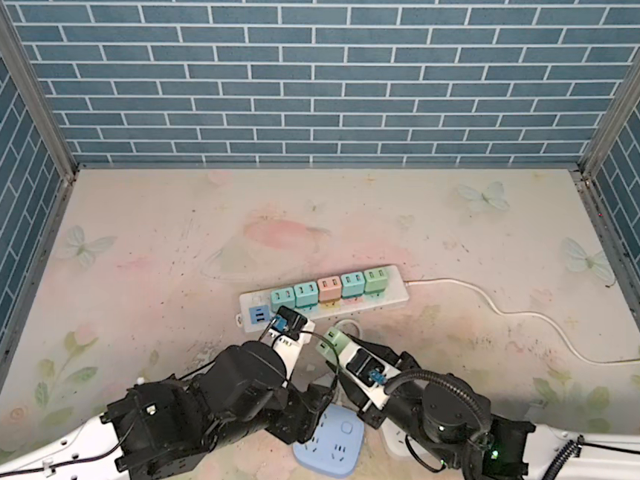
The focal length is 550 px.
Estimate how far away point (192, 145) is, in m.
1.231
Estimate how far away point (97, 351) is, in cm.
96.1
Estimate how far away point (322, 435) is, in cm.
83.2
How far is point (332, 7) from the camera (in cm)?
97.2
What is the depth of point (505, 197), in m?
1.194
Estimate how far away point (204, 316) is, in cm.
100.5
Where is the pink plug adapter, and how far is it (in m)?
(329, 289), 0.950 m
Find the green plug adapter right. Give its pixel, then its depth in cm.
(375, 280), 96.6 cm
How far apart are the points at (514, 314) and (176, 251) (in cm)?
65.5
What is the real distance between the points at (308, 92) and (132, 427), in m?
0.775
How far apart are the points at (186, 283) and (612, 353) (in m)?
0.772
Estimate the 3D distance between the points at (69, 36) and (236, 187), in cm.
43.5
